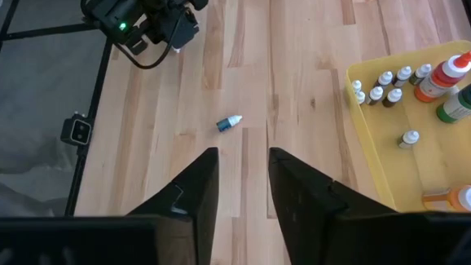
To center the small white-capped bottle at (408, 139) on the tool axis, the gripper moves 26.5cm to the right and 11.4cm down.
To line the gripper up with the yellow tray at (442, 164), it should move 32.5cm to the right and 15.4cm down.
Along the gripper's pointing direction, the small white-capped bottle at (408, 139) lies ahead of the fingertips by 26.0cm.
